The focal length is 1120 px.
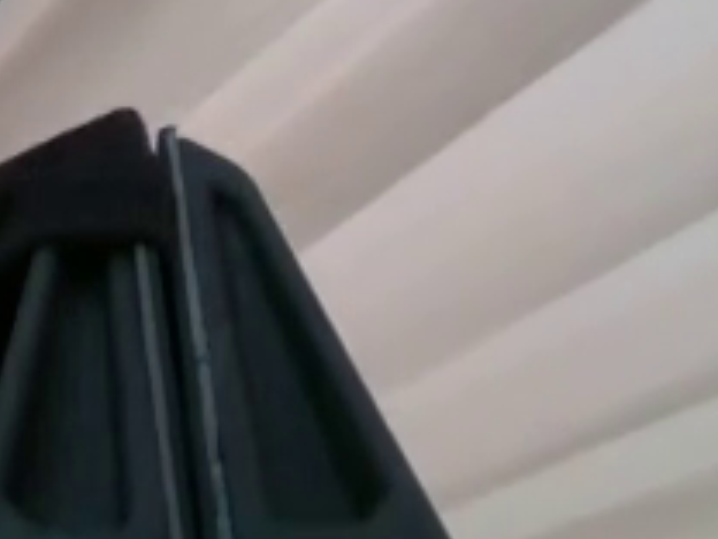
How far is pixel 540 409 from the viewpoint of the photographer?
1.058 metres

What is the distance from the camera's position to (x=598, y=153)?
84.8 cm

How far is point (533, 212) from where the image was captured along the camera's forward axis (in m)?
0.895

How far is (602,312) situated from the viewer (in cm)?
96.3

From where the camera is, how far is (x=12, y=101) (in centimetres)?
91.5

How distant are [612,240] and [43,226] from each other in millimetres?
827

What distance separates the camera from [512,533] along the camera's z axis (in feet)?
3.918

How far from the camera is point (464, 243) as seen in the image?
92.7 cm

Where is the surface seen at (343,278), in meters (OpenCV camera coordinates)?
(-0.017, 0.006, 0.960)

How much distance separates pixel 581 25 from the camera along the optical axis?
77.7cm

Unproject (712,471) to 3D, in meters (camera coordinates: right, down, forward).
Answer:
(0.293, 0.173, 1.079)

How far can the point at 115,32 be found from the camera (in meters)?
0.838

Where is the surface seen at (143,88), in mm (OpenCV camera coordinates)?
(-164, -139, 842)
